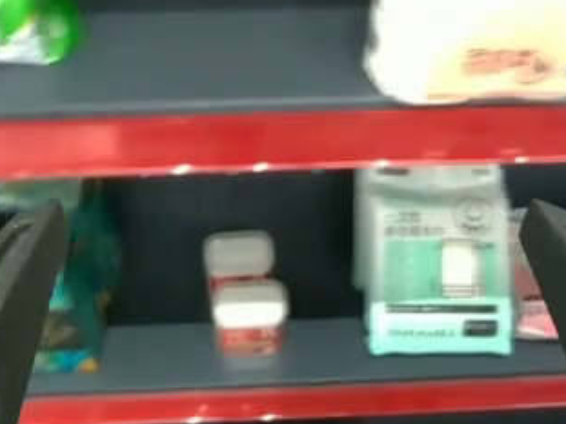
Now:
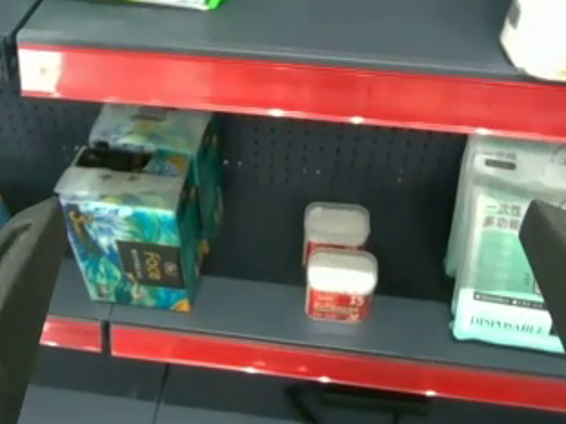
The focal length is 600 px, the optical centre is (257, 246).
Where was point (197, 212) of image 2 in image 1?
[89, 264]
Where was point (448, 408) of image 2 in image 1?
hidden
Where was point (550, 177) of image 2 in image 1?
[442, 178]
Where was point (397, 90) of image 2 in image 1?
[265, 131]
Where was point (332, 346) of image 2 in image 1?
[251, 383]
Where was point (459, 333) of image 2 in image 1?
[377, 348]
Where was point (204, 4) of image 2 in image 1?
[46, 58]
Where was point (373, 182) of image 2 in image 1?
[272, 202]
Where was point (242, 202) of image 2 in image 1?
[141, 241]
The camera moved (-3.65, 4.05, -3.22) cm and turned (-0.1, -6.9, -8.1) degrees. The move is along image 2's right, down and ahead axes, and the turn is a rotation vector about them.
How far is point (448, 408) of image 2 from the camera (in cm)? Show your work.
Same point in image 1: hidden, so can't triangulate
Estimated depth ≈ 105.4 cm
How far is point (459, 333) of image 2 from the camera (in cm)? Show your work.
Same point in image 1: (377, 348)
Lens distortion: small
Corrected for the turn = (377, 348) rotated by (0.1, 6.9, 8.1) degrees = (438, 372)
Shift in y = 372 - 333 = 39 px
Pixels from centre = 372 - 246 = 126 px
Depth = (focal length * move down - pixels from centre * move ahead) / shift = (600 * 4.05 - 126 * (-3.22)) / 39 = (2430 - (-405.72)) / 39 = 2835.72 / 39 = 72.7 cm
